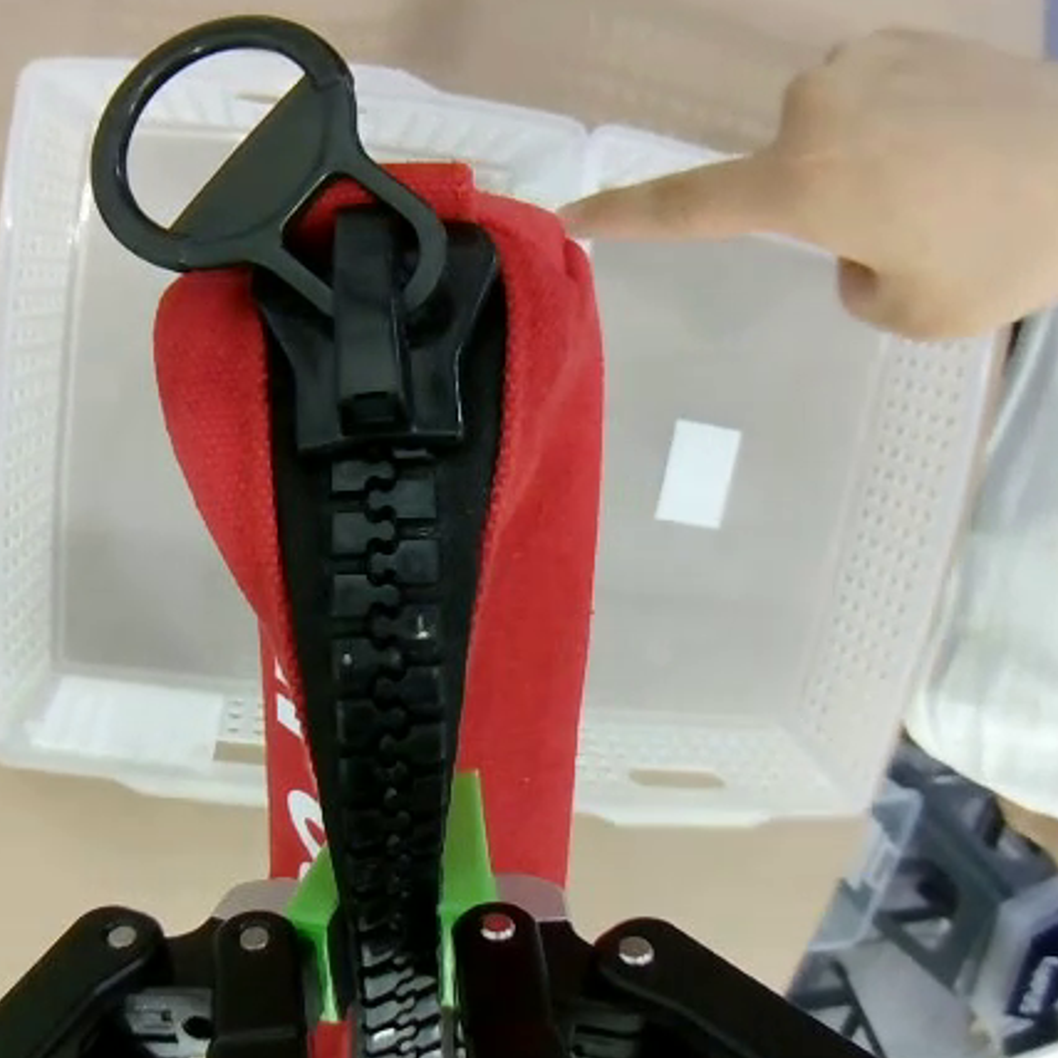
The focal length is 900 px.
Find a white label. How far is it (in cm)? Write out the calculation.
Pixel: (702, 459)
Edge pixels: (688, 522), (708, 425)
Size in pixels = sqrt((708 - 688)^2 + (522 - 425)^2) = 99 px
Physical size ≈ 4.9 cm
Depth = focal length * physical size / size in pixels = 900 * 4.9 / 99 = 44.5 cm
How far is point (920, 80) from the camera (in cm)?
17.3
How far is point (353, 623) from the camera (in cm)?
10.9
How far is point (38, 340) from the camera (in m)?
0.339
